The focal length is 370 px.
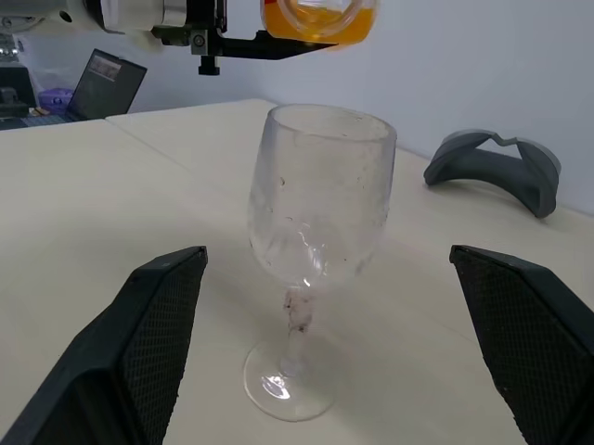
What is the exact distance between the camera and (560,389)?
0.205ft

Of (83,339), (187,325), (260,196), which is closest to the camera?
(83,339)

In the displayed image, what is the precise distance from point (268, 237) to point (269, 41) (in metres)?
0.12

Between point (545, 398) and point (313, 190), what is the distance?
0.344ft

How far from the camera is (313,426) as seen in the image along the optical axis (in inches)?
8.55

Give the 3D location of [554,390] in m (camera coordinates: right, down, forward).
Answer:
(0.046, 0.030, 0.064)

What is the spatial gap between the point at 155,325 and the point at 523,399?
74 mm

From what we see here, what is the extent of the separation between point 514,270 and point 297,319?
0.15 metres

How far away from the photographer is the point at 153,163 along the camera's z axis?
0.51m

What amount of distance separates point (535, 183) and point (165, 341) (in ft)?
1.78

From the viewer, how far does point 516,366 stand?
0.07 meters

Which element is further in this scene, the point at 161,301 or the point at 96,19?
the point at 96,19

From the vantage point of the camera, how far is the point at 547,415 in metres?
0.07

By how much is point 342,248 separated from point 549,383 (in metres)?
0.11

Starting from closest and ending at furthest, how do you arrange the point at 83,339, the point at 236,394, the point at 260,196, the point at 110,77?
the point at 83,339
the point at 260,196
the point at 236,394
the point at 110,77

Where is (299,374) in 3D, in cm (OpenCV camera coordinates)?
(0.4, 10.2, 24.6)

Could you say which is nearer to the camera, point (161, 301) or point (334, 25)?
point (161, 301)

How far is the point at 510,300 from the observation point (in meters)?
0.08

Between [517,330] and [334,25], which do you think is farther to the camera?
[334,25]

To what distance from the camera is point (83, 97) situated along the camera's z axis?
1.04 metres

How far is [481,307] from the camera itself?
0.290ft

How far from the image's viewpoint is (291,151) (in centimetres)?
15.0

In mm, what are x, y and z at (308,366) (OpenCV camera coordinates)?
(11, 99, 252)
